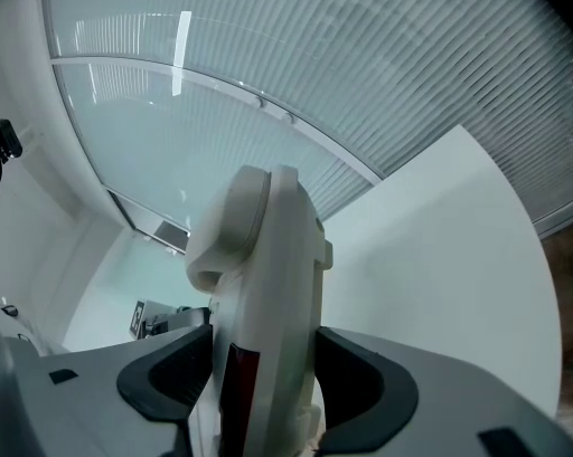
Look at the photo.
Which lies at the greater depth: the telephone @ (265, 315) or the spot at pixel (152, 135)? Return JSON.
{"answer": "spot at pixel (152, 135)"}
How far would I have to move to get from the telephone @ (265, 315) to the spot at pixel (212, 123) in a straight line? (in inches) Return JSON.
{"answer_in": 22.5}
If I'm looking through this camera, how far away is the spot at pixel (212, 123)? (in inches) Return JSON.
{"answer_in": 17.8}
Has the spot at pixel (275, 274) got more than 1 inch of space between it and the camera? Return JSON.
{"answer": true}
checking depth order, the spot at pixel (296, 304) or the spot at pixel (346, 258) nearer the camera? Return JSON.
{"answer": "spot at pixel (296, 304)"}
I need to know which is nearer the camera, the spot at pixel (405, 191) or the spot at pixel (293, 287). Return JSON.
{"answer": "spot at pixel (293, 287)"}
